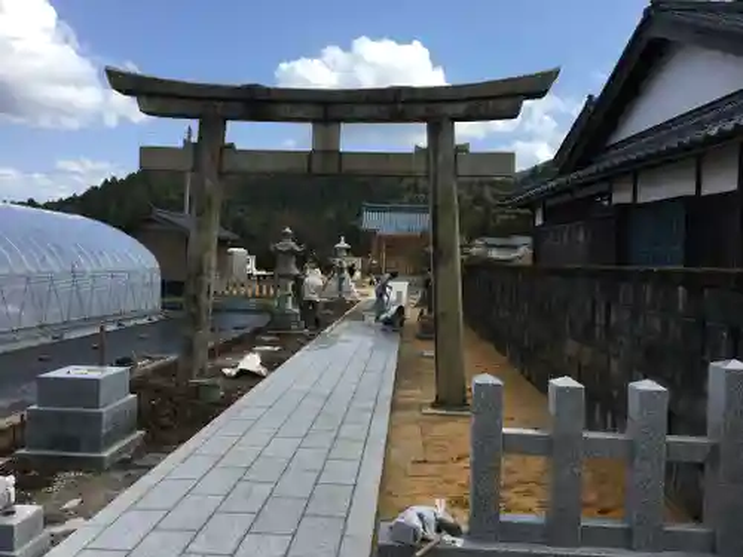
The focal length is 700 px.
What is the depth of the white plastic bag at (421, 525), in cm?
352.1
